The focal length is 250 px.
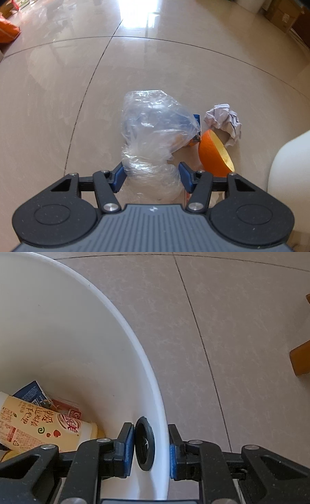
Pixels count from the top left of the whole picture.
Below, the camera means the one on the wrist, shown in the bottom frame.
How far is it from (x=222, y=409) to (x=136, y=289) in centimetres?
25.8

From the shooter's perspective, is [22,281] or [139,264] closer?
[22,281]

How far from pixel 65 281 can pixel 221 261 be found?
49.0 cm

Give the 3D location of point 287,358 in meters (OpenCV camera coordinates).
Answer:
(0.281, -0.040, 0.493)

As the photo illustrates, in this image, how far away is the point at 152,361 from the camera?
410 mm

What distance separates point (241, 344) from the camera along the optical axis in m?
0.468

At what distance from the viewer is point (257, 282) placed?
0.536 metres

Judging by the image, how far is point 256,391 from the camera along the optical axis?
1.467 ft

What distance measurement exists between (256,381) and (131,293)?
281 millimetres

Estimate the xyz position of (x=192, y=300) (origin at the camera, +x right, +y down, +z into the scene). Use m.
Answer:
(0.072, -0.147, 0.467)

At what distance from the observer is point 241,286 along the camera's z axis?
0.516 meters

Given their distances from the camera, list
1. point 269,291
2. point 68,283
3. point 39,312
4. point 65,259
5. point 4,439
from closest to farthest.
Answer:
point 68,283 < point 39,312 < point 4,439 < point 65,259 < point 269,291

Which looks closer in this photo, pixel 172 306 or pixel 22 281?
pixel 22 281

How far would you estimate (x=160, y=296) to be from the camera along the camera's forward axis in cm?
45.1

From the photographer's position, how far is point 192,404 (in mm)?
407

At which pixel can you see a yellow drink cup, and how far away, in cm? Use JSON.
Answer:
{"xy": [38, 428], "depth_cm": 24.3}

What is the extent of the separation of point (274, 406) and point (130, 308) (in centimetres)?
32.1

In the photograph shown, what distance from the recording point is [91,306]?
0.132 meters
